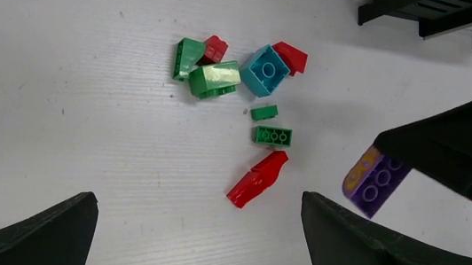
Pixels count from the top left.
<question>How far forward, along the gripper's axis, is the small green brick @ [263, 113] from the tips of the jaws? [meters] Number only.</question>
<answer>0.152</answer>
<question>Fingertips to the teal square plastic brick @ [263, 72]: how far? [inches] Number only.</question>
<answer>7.7</answer>
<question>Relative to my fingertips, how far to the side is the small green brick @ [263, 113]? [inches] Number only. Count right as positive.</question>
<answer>+2.2</answer>
